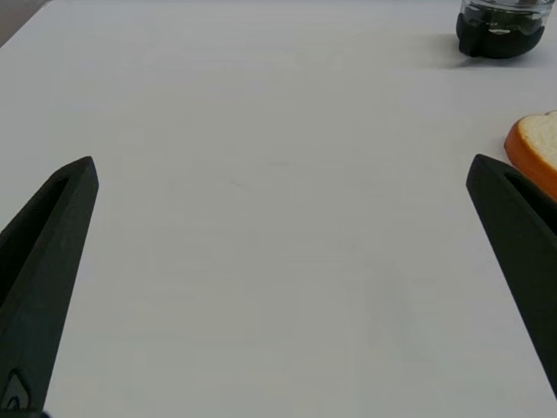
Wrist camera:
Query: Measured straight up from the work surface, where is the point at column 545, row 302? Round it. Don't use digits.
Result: Thirteen centimetres
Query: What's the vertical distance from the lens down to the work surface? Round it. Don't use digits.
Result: Twenty centimetres
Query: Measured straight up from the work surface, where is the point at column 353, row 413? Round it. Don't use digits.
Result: Zero centimetres
